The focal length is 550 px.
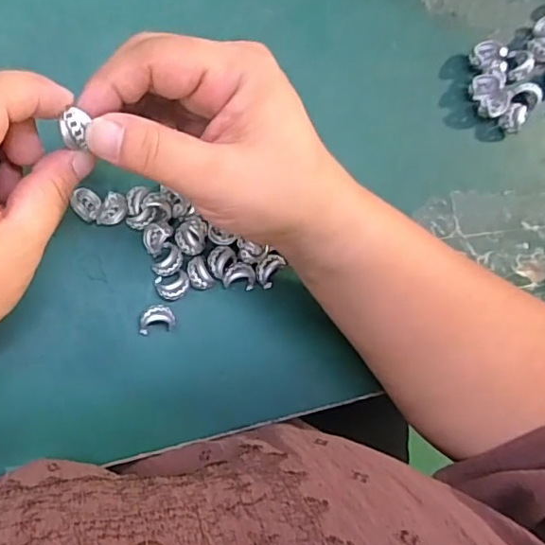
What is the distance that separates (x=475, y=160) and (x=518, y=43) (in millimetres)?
80

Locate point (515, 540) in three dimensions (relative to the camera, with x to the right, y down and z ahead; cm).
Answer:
(9.3, 10.9, 23.7)

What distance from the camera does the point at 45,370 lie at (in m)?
0.27

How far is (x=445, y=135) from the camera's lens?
0.37 meters

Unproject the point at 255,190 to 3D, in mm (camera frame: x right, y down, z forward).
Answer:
(-9, -30, 219)

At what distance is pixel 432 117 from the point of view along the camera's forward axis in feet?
1.21

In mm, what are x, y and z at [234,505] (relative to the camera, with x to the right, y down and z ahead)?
(-17, 91, 208)

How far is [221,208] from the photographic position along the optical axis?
219 millimetres

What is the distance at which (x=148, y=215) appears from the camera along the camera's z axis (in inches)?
11.30

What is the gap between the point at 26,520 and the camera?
0.627ft

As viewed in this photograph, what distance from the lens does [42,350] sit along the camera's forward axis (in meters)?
0.27

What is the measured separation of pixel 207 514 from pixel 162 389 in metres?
0.09

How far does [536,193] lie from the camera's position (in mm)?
384

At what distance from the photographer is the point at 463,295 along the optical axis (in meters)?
0.28

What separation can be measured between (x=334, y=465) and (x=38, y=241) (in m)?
0.15
